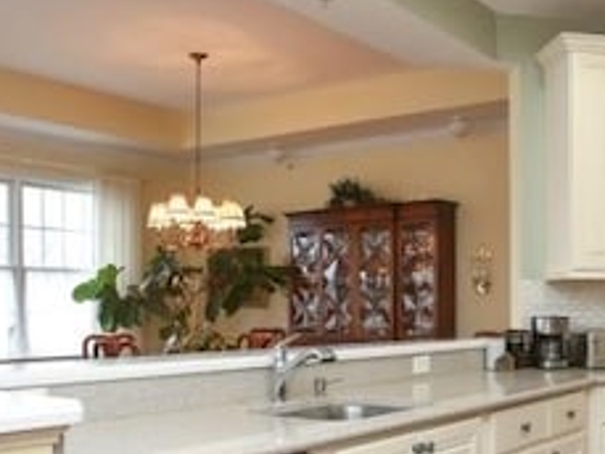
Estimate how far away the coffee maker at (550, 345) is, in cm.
403.1
